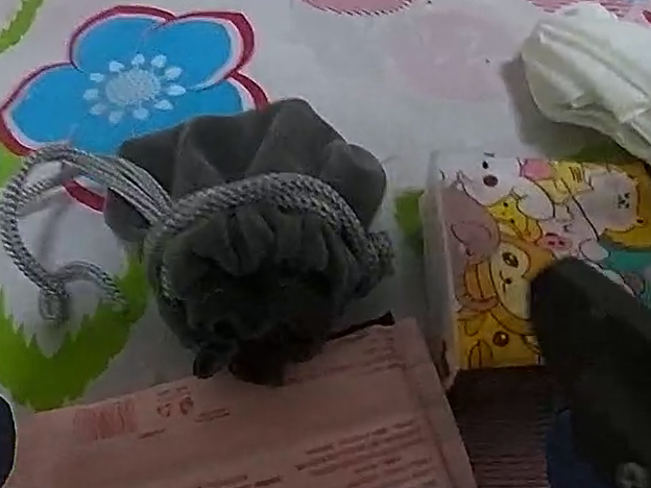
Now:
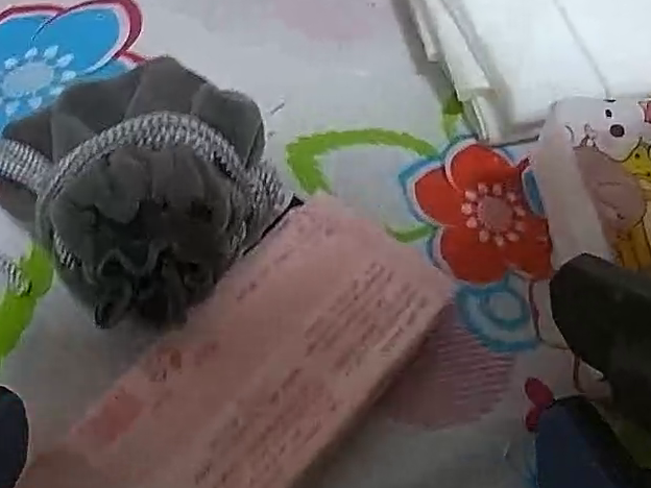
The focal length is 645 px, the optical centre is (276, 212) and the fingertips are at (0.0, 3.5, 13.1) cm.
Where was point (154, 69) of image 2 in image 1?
[285, 115]
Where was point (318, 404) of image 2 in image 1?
[394, 480]
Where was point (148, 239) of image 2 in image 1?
[263, 303]
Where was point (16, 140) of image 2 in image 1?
[132, 162]
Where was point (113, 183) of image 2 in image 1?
[236, 238]
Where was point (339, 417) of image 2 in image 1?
out of view
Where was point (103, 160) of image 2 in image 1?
[229, 211]
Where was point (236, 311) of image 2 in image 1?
[334, 378]
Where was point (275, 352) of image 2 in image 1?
[359, 422]
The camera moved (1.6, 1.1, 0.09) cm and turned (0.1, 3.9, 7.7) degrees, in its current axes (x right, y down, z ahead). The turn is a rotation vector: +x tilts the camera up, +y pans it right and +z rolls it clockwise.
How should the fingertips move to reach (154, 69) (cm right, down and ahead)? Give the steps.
Same point in image 1: (285, 115)
Lens distortion: small
Corrected for the turn = (285, 115) rotated by (-0.1, -3.9, -7.7) degrees = (228, 119)
Shift in x = 228 − 154 = 74 px
Pixels from centre = 228 − 276 = -48 px
Depth = (focal length × move right − pixels from centre × move ahead) ÷ shift = (645 × 1.6 − (-48) × 0.09) ÷ 74 = (1032 − (-4.32)) ÷ 74 = 1036.32 ÷ 74 = 14.0 cm
Right of the camera = (x − centre x) × depth ÷ focal length = (154 − 276) × 14.0 ÷ 645 = -2.6 cm
Down from the camera = (y − centre y) × depth ÷ focal length = (69 − 212) × 14.0 ÷ 645 = -3.1 cm
From the fingertips = (right, down, depth) − fingertips = (-2.6, -3.1, 14.0) − (0.0, 3.5, 13.1) = (-2.6, -6.6, 0.9) cm
Between the fingers? no
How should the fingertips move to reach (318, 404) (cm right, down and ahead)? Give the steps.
Same point in image 1: (394, 480)
Lens distortion: too large to triangulate
Estimated depth ≈ 11.2 cm
Right of the camera = (x − centre x) × depth ÷ focal length = (318 − 276) × 11.2 ÷ 645 = 0.7 cm
Down from the camera = (y − centre y) × depth ÷ focal length = (404 − 212) × 11.2 ÷ 645 = 3.3 cm
From the fingertips = (right, down, depth) − fingertips = (0.7, 3.3, 11.2) − (0.0, 3.5, 13.1) = (0.7, -0.2, -1.9) cm
Between the fingers? yes
